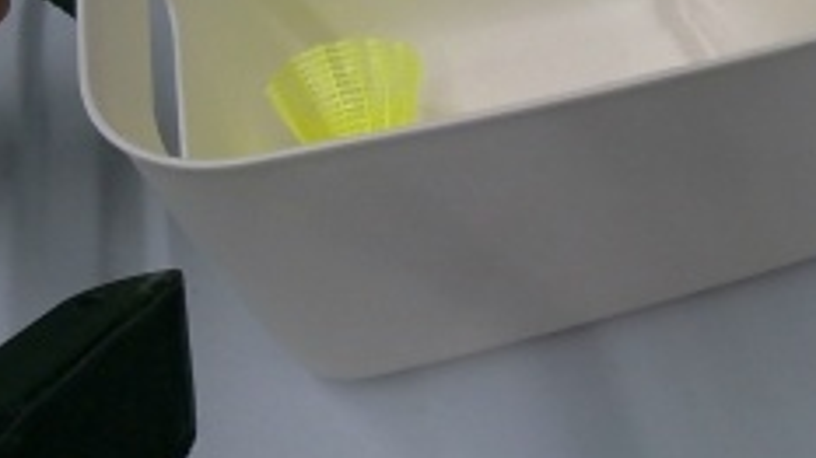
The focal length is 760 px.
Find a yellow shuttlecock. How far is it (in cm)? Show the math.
Pixel: (344, 89)
Edges: (273, 103), (417, 74)
Size in the image = √((417 - 273)² + (103 - 74)²) = 147 px
Real size ≈ 5.9 cm
Depth = focal length · real size / size in the image = 760 · 5.9 / 147 = 30.5 cm
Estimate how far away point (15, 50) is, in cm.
38.3
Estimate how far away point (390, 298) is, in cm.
22.7
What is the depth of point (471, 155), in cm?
17.2
